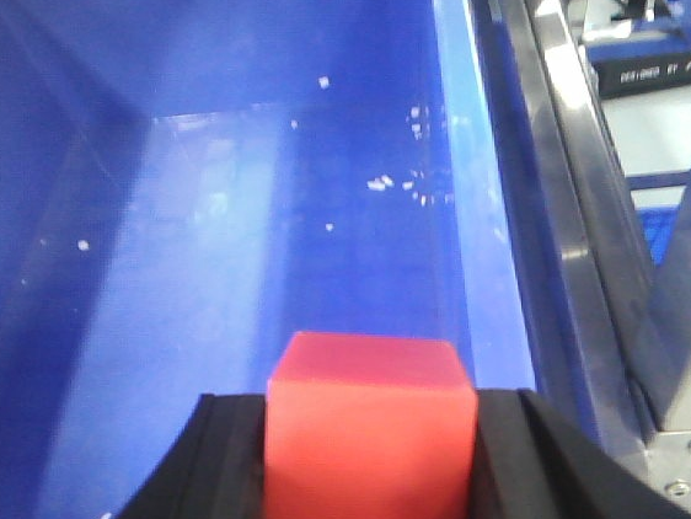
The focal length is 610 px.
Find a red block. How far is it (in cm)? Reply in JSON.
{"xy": [371, 417], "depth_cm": 9.4}
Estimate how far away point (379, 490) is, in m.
0.10
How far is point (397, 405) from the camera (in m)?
0.09
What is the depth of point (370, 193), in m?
0.46
